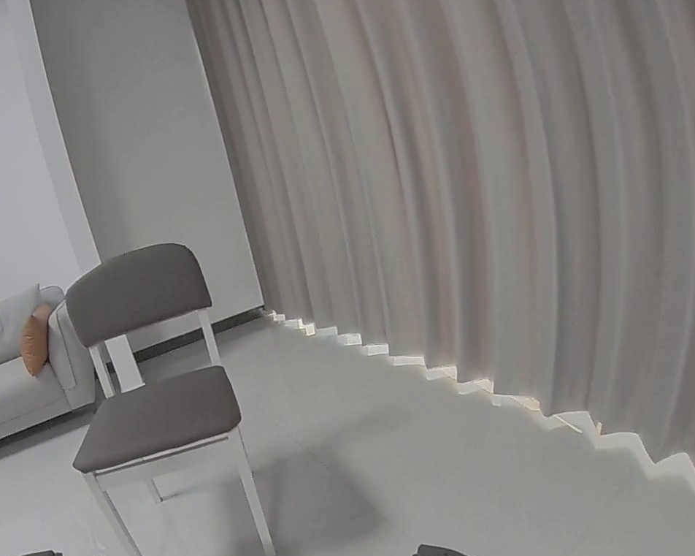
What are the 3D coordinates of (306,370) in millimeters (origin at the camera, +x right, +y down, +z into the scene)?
(-199, 472, 1923)

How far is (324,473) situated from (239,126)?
2220 millimetres

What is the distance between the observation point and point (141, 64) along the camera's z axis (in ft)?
7.665

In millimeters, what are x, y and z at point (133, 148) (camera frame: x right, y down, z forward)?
(-1392, -961, 2340)

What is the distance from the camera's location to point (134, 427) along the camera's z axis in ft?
2.264

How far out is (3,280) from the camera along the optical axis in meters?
1.817

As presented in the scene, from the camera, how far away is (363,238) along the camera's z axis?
1.882 m

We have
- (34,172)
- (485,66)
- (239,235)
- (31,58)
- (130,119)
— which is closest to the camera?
(485,66)

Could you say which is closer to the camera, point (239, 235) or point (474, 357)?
point (474, 357)

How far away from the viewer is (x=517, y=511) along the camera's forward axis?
0.881 metres

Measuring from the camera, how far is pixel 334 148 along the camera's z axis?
1.818m

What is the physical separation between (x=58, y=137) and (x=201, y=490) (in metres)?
1.754

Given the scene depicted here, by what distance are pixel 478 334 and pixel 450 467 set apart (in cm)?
55.5

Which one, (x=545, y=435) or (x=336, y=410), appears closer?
(x=545, y=435)

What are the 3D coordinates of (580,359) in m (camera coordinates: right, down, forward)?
(0.753, 0.217, 1.163)

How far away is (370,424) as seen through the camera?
136.9cm

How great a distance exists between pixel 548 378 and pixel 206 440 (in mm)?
1081

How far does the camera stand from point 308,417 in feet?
4.793

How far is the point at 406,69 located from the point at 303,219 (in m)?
1.023

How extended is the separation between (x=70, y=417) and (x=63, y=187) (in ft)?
4.274

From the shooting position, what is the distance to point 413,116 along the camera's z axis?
146.0 centimetres

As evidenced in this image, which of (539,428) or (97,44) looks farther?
(97,44)

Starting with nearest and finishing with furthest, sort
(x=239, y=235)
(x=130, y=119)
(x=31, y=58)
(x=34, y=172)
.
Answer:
(x=31, y=58)
(x=34, y=172)
(x=130, y=119)
(x=239, y=235)
